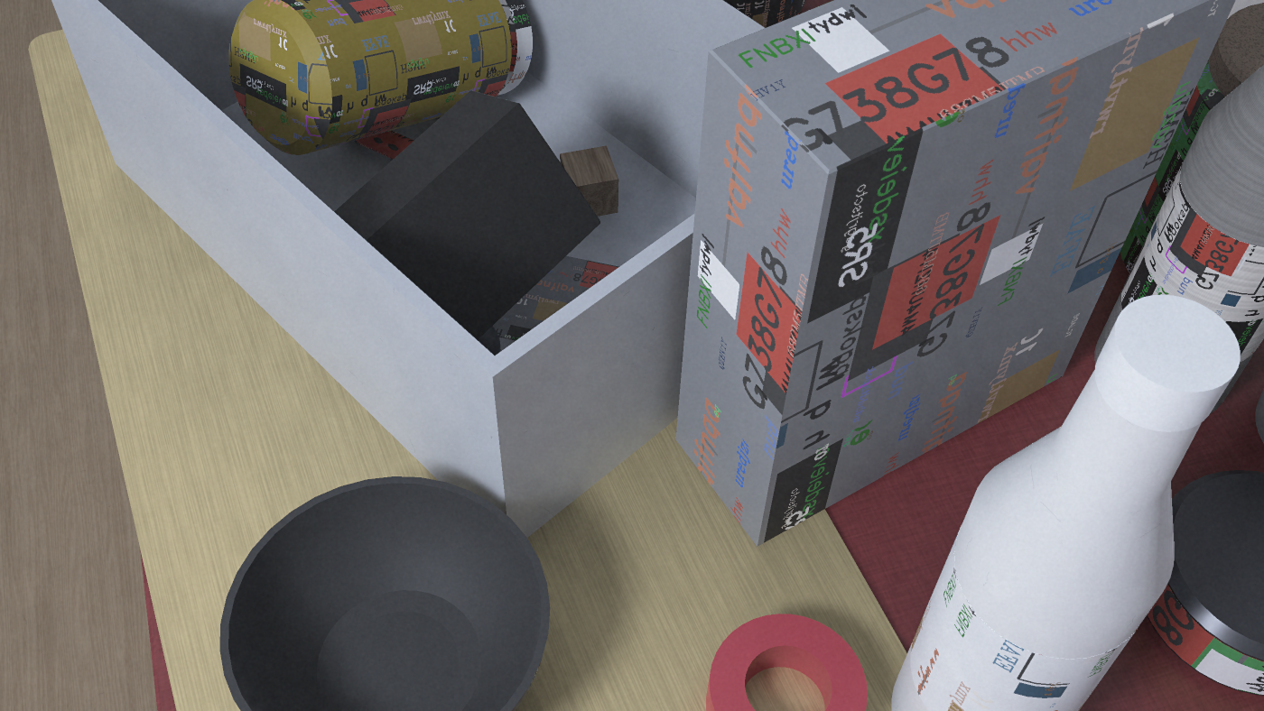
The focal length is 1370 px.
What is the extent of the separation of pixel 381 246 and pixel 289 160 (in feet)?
0.604

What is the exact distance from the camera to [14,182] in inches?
74.30

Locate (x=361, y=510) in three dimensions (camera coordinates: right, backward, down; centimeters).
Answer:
(-10.4, -52.8, 6.0)

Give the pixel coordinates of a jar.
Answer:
(369, 64)

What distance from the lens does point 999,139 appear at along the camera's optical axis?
1.404 ft

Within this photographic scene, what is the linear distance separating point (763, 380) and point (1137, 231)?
250mm

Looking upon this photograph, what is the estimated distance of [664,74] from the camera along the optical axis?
63.4 centimetres

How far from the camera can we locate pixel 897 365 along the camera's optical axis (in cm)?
50.8

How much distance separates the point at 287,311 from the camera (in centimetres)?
60.3

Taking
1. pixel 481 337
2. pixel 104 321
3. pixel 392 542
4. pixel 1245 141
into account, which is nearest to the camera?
pixel 1245 141

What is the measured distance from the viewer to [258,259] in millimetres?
590

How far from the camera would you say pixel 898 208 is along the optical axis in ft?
1.392

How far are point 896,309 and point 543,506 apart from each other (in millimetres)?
169

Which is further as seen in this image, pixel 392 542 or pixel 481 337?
pixel 481 337

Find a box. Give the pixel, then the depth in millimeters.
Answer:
(910, 226), 436 millimeters

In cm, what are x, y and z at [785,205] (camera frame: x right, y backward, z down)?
(4.7, -41.8, -4.6)

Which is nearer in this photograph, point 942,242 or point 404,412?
point 942,242

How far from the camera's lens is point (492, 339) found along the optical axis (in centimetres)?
58.5

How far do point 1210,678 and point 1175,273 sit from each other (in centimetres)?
15.8
